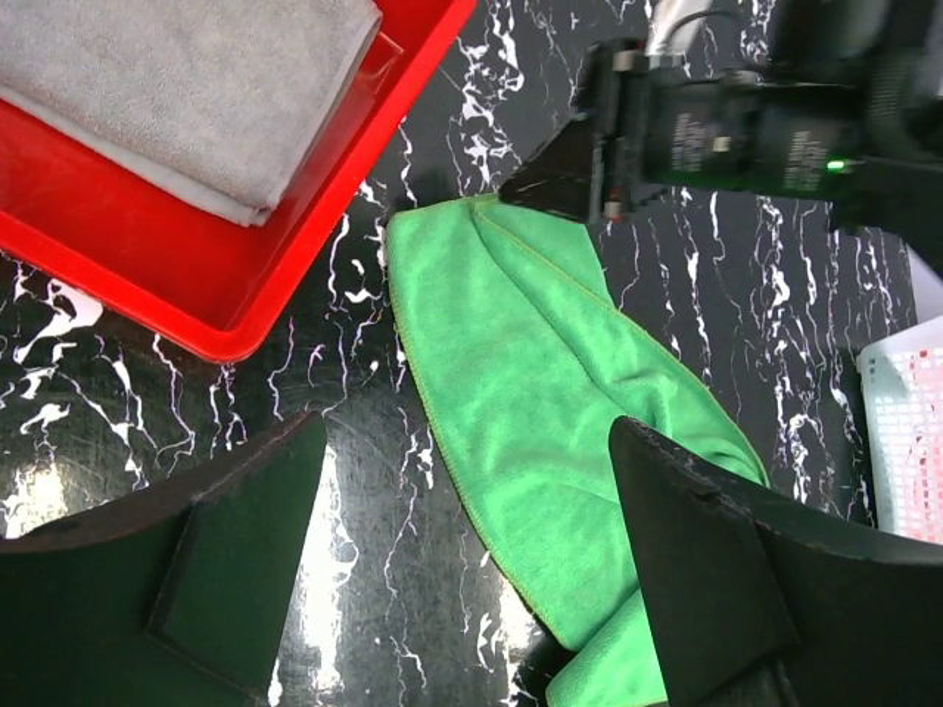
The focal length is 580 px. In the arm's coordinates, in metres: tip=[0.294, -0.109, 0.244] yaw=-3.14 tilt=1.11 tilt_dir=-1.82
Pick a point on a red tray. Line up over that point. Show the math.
Red tray: at (208, 280)
Spot straight below the gripper: (297, 448)
Offset right in the image ≈ -0.060 m
Offset up in the image ≈ 0.097 m
Image right, in the arm's axes = (cos(yaw), sin(yaw)) = (cos(-3.14), sin(-3.14)) = (-1.000, -0.002)
Image up, in the arm's axes = (-sin(yaw), cos(yaw)) = (0.002, -1.000)
Move = offset right * image right + offset up * image up = -0.060 * (-1.000, -0.002) + 0.097 * (0.002, -1.000) = (0.060, -0.097) m
Target = tip + move = (0.294, -0.109) + (0.060, -0.097) = (0.354, -0.206) m
Distance to move = sqrt(0.060^2 + (-0.097)^2) = 0.114 m
Lined up before the move (within 0.02 m)? 0.114 >= 0.02, so no
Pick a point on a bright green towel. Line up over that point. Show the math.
Bright green towel: at (525, 357)
Spot straight below the gripper: (297, 448)
Offset right in the image ≈ 0.161 m
Offset up in the image ≈ 0.072 m
Image right, in the arm's axes = (cos(yaw), sin(yaw)) = (cos(-3.14), sin(-3.14)) = (-1.000, -0.002)
Image up, in the arm's axes = (-sin(yaw), cos(yaw)) = (0.002, -1.000)
Move = offset right * image right + offset up * image up = 0.161 * (-1.000, -0.002) + 0.072 * (0.002, -1.000) = (-0.161, -0.072) m
Target = tip + move = (0.294, -0.109) + (-0.161, -0.072) = (0.133, -0.181) m
Distance to move = sqrt((-0.161)^2 + (-0.072)^2) = 0.176 m
Lined up before the move (within 0.02 m)? 0.176 >= 0.02, so no
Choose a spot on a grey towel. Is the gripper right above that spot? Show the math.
Grey towel: at (208, 96)
Spot straight below the gripper: (297, 448)
Offset right in the image ≈ -0.071 m
Offset up in the image ≈ 0.200 m
Image right, in the arm's axes = (cos(yaw), sin(yaw)) = (cos(-3.14), sin(-3.14)) = (-1.000, -0.002)
Image up, in the arm's axes = (-sin(yaw), cos(yaw)) = (0.002, -1.000)
Move = offset right * image right + offset up * image up = -0.071 * (-1.000, -0.002) + 0.200 * (0.002, -1.000) = (0.071, -0.200) m
Target = tip + move = (0.294, -0.109) + (0.071, -0.200) = (0.365, -0.309) m
Distance to move = sqrt(0.071^2 + (-0.200)^2) = 0.212 m
Lined up (within 0.02 m)? 0.212 >= 0.02, so no
